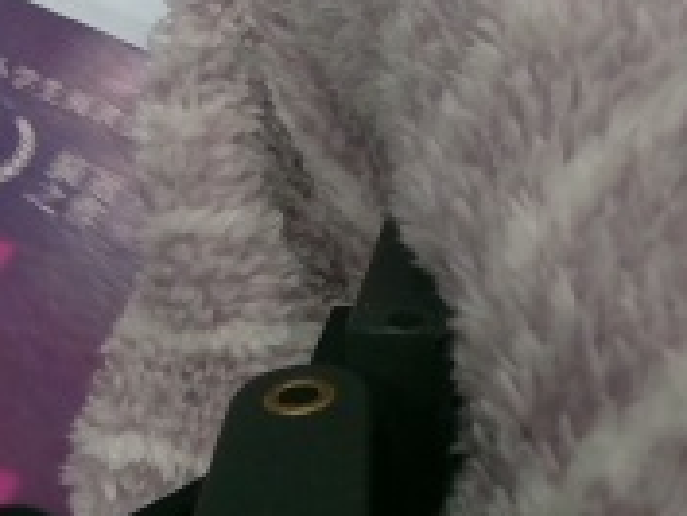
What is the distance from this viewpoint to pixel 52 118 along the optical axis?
0.151m

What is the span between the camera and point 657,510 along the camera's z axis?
2.18 inches

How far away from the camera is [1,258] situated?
5.51 inches

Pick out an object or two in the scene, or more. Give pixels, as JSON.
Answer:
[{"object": "fluffy grey-and-white striped cloth", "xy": [560, 102]}]

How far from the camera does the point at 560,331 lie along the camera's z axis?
6.0 cm

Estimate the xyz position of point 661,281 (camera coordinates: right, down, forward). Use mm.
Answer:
(23, 2, 58)

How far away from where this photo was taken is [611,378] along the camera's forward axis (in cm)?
5.8

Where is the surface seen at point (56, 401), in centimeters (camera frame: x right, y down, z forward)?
(-4.0, 2.0, 13.1)

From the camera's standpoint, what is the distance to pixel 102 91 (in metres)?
0.154

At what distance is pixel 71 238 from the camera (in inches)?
5.60

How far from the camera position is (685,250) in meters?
0.058
